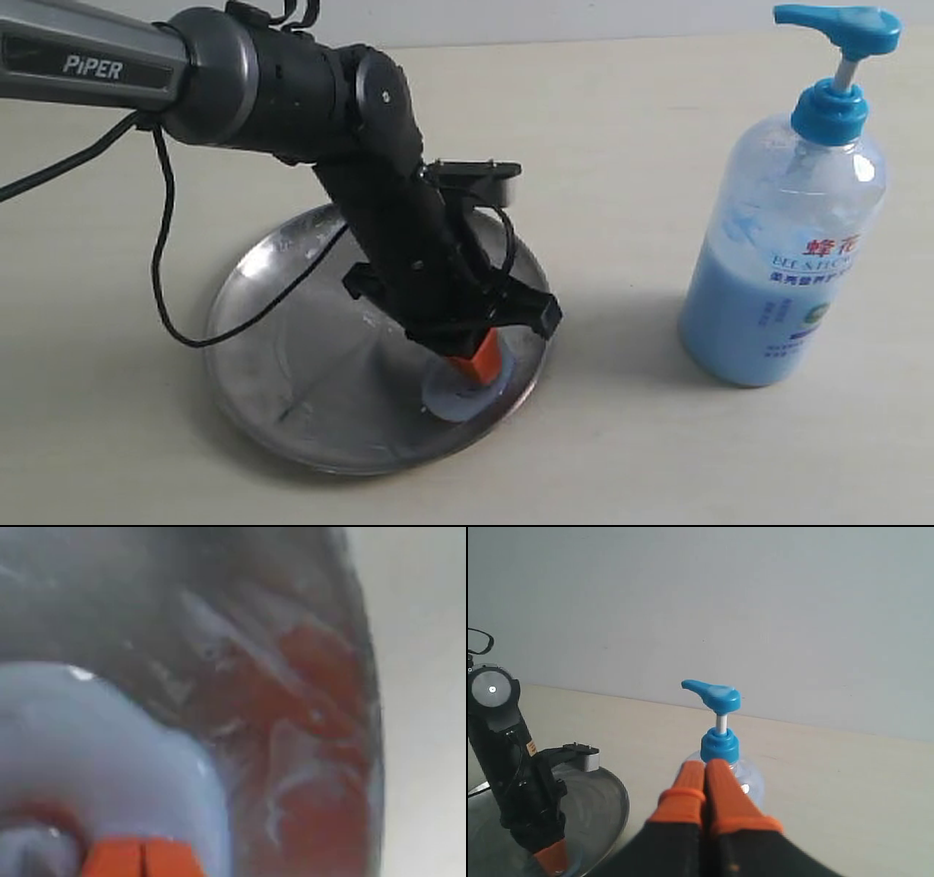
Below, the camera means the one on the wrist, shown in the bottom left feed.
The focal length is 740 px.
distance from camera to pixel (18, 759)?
0.110 meters
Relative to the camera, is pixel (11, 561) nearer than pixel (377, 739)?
yes
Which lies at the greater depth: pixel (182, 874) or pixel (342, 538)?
pixel (342, 538)
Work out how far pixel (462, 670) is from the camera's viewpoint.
0.146 meters
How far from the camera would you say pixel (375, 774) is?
0.142 meters
